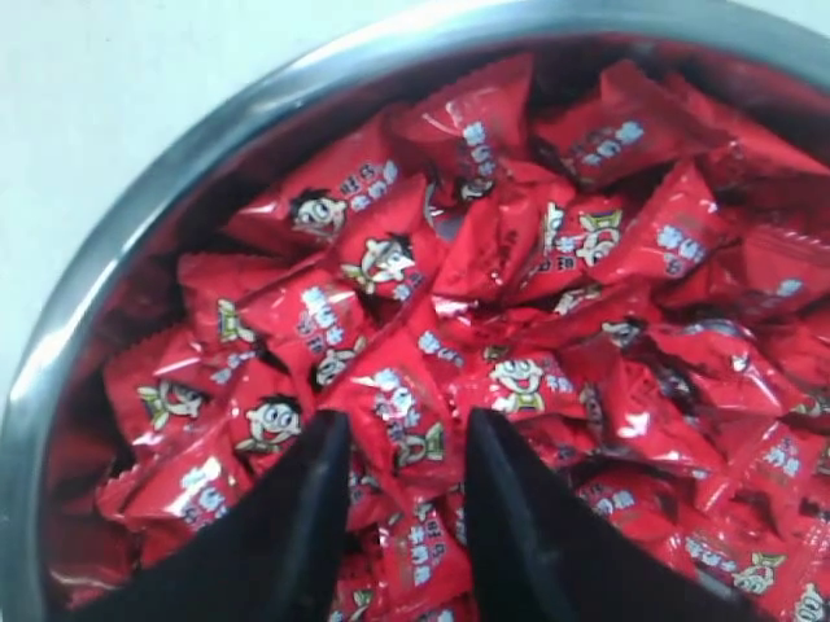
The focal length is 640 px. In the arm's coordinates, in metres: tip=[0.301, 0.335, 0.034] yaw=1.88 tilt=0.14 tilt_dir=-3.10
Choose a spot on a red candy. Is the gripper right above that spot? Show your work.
Red candy: pixel (629, 128)
Spot straight below the gripper: (407, 433)
Gap right in the image ≈ 0.044 m
Gap up in the image ≈ 0.061 m
Image right, in the arm's axes = (cos(yaw), sin(yaw)) = (cos(1.88), sin(1.88)) = (-0.304, 0.953)
Image up, in the arm's axes = (-sin(yaw), cos(yaw)) = (-0.953, -0.304)
Move = gap right × image right + gap up × image up = 0.044 × (-0.304, 0.953) + 0.061 × (-0.953, -0.304) = (-0.072, 0.023) m
Goal = tip + move = (0.301, 0.335) + (-0.072, 0.023) = (0.229, 0.358) m
Distance to move = √((-0.072)² + 0.023²) = 0.076 m
Lined up (within 0.02 m)? 0.076 ≥ 0.02, so no
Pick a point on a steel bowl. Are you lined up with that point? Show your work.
Steel bowl: pixel (761, 64)
Spot straight below the gripper: (407, 433)
Gap right in the image ≈ 0.066 m
Gap up in the image ≈ 0.072 m
Image right, in the arm's axes = (cos(yaw), sin(yaw)) = (cos(1.88), sin(1.88)) = (-0.304, 0.953)
Image up, in the arm's axes = (-sin(yaw), cos(yaw)) = (-0.953, -0.304)
Move = gap right × image right + gap up × image up = 0.066 × (-0.304, 0.953) + 0.072 × (-0.953, -0.304) = (-0.089, 0.041) m
Goal = tip + move = (0.301, 0.335) + (-0.089, 0.041) = (0.212, 0.376) m
Distance to move = √((-0.089)² + 0.041²) = 0.098 m
Lined up (within 0.02 m)? 0.098 ≥ 0.02, so no
